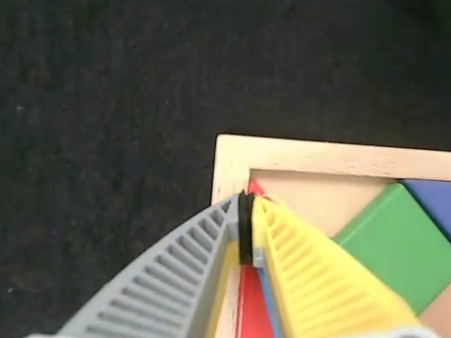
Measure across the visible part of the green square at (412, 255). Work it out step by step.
Actual size ~ 3.7 cm
Edges: (365, 209), (445, 287)
Apparent size = sqrt((445 - 365)**2 + (287 - 209)**2) = 112 px
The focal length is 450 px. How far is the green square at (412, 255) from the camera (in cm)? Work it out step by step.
Distance from the camera = focal length * actual size / apparent size = 450 * 3.7 / 112 = 14.9 cm
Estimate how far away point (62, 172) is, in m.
0.136
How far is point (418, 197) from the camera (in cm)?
15.0
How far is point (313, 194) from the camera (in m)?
0.147
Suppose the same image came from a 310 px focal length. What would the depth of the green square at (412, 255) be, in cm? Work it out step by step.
Distance from the camera = focal length * actual size / apparent size = 310 * 3.7 / 112 = 10.2 cm
